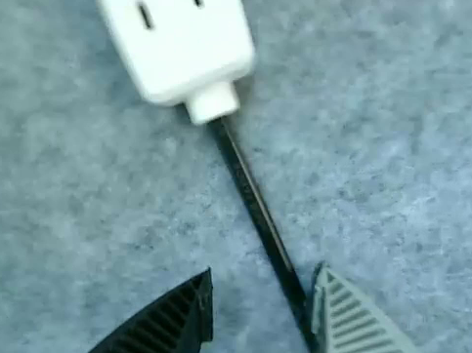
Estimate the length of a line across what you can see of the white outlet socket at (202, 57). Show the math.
True size ≈ 2.9 cm
Opposite edges: (120, 57), (254, 57)
Apparent size = 254 - 120 = 134 px
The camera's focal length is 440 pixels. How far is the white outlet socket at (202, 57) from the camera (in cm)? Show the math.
Distance from the camera = focal length × true size / apparent size = 440 × 2.9 / 134 = 9.5 cm
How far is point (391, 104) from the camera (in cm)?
10.9
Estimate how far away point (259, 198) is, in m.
0.115
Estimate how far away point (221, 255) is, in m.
0.120
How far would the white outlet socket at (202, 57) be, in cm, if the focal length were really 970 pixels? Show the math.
Distance from the camera = focal length × true size / apparent size = 970 × 2.9 / 134 = 21.0 cm
